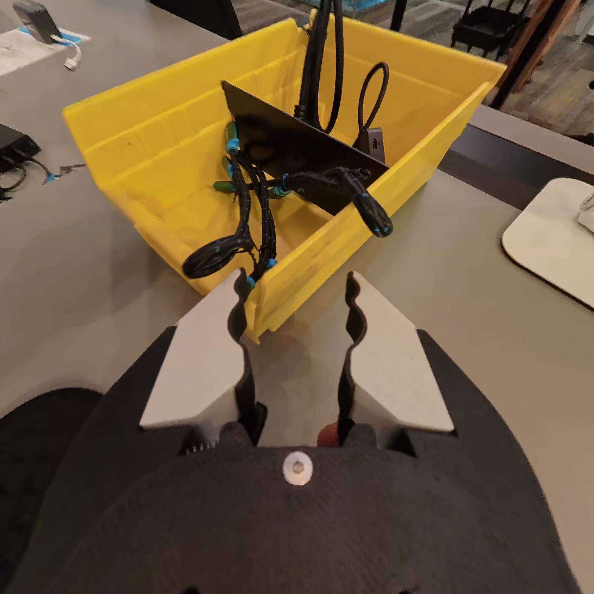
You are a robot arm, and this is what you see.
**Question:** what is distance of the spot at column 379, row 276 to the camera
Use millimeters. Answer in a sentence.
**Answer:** From where the picture was taken, the spot at column 379, row 276 is about 236 mm away.

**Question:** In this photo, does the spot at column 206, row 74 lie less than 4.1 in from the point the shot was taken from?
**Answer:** no

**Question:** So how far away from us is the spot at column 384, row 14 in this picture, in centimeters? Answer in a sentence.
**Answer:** The spot at column 384, row 14 appears at a camera distance of 260.4 cm.

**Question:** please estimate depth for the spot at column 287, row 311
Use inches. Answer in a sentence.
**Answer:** Along the camera's viewing axis, the spot at column 287, row 311 is 7.5 in out.

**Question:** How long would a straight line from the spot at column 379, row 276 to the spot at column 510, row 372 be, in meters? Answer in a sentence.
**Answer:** The spot at column 379, row 276 and the spot at column 510, row 372 are 0.125 m apart.

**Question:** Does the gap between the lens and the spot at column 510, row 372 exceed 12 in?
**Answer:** no

